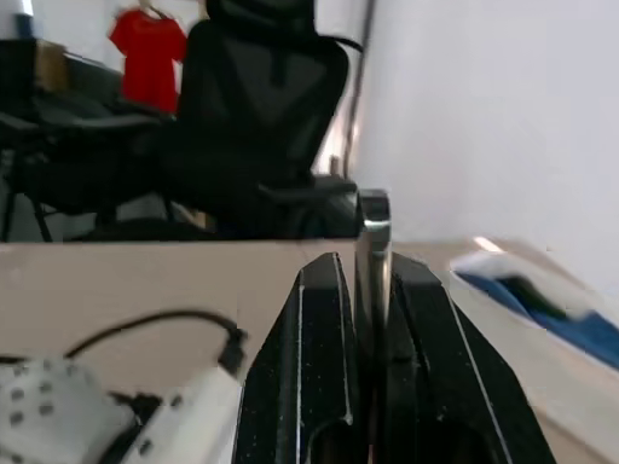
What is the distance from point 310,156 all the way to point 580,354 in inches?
30.62

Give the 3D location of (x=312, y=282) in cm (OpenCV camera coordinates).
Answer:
(0.0, 0.8, 7.6)

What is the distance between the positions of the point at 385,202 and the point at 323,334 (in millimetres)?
22

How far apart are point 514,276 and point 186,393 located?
0.388 metres

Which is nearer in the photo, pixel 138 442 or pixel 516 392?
pixel 516 392

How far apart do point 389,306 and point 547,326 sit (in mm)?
398

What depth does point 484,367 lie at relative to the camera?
0.209ft

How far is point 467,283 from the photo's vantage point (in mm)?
461

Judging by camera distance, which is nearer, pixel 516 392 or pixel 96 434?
pixel 516 392

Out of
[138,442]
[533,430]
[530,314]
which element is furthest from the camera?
[530,314]

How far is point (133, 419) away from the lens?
233mm

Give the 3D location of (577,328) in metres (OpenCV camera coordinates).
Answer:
(0.246, 0.089, 0.437)

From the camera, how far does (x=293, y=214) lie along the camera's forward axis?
970mm

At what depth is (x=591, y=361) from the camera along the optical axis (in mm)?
378

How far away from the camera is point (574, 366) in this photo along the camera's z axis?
15.29 inches

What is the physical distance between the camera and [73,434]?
0.214 meters

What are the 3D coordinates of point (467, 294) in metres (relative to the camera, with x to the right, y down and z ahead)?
(0.152, 0.060, 0.459)

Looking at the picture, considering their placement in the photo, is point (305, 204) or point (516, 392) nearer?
point (516, 392)

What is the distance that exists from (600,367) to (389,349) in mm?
388

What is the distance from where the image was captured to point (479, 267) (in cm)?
50.5

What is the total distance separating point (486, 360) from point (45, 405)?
0.737ft

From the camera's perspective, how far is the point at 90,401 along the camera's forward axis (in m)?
0.230

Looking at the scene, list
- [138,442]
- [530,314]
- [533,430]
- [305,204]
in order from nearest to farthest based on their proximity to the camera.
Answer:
[533,430], [138,442], [530,314], [305,204]
